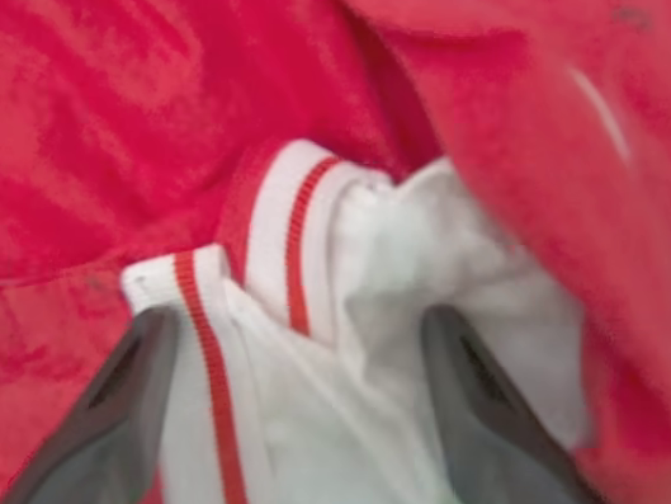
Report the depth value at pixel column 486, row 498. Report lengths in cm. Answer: 7.8 cm.
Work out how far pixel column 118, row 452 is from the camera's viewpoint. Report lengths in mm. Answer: 78 mm.
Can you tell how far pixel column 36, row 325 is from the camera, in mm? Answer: 106 mm.
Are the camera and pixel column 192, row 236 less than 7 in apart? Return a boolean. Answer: True
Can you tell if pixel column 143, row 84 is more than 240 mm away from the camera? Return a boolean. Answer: False
